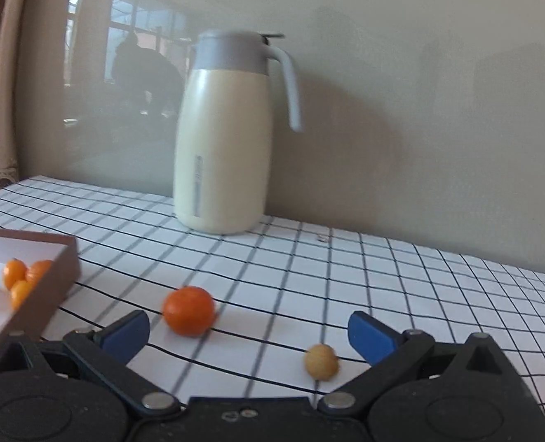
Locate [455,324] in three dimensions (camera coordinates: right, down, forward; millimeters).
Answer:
(208, 111, 287)

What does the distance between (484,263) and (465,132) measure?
0.735 ft

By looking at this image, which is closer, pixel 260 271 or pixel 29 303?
pixel 29 303

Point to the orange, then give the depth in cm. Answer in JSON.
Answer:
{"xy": [189, 310], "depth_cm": 22.2}

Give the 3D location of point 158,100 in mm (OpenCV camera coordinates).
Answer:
(-202, -223, 500)

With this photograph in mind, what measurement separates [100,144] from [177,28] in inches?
11.08

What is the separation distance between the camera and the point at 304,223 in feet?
1.629

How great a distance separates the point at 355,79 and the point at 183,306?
40.7 centimetres

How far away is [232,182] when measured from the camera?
0.390 meters

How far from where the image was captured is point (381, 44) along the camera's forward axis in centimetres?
40.3

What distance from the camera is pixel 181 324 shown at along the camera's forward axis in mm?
220

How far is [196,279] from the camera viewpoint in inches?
12.42

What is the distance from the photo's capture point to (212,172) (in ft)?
1.244

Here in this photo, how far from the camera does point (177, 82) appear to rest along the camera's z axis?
0.484 metres

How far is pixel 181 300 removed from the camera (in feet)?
0.742

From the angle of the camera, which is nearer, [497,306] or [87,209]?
[497,306]

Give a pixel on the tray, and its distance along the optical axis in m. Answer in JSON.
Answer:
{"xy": [59, 277], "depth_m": 0.230}

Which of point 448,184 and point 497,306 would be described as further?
point 448,184

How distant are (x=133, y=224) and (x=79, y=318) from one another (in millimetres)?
208

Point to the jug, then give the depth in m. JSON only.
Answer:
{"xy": [222, 146], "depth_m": 0.371}
